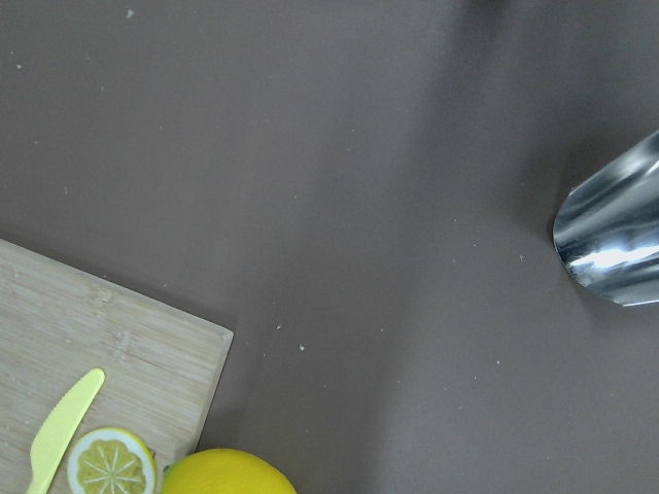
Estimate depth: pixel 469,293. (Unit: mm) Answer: 286 millimetres
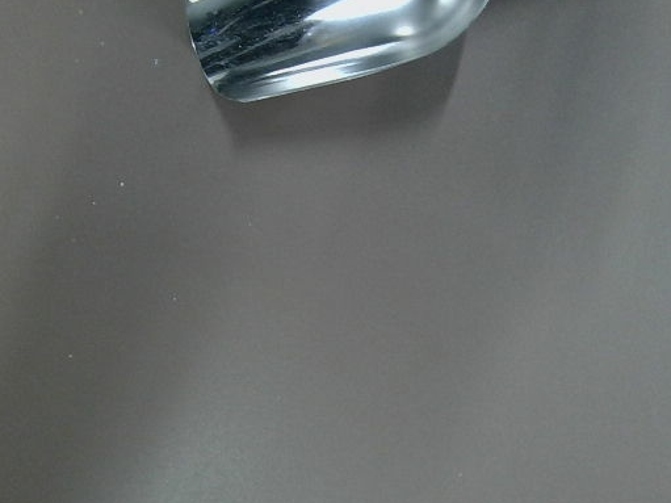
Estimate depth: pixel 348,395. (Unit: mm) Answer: 295 millimetres
